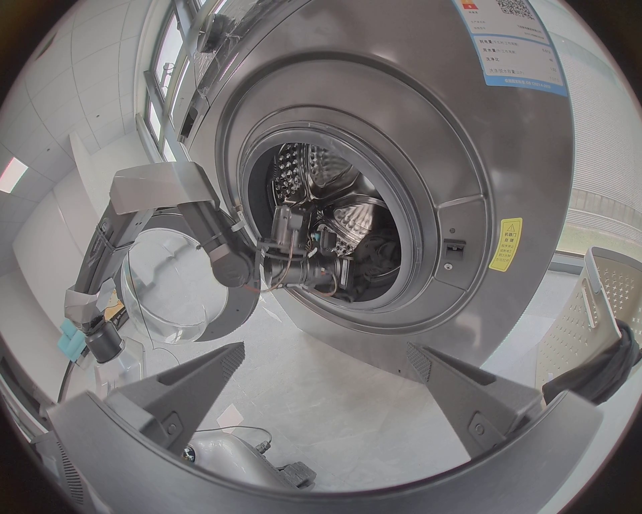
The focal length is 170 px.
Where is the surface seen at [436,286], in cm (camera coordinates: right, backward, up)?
(13.7, -18.4, -3.6)

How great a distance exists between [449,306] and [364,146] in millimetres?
208

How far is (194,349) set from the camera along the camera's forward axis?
75.3cm

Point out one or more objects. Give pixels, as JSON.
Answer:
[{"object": "basket", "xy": [587, 314]}]

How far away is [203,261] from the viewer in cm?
35.1

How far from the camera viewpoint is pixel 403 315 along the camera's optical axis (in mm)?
253

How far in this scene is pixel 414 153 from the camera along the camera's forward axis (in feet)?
0.389

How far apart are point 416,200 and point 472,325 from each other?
0.585 feet

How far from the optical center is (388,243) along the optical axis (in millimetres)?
357

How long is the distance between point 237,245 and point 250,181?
0.379ft

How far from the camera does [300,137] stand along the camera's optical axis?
15.9cm

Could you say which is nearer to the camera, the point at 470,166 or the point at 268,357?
the point at 470,166

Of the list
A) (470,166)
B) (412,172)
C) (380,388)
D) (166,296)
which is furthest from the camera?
(380,388)

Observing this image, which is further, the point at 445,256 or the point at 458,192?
the point at 445,256

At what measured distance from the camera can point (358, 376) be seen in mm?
470

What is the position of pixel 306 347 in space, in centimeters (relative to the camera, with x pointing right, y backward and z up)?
(-5.9, -61.7, -34.9)

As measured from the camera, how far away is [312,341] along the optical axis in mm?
630

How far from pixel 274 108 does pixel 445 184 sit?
0.633 ft
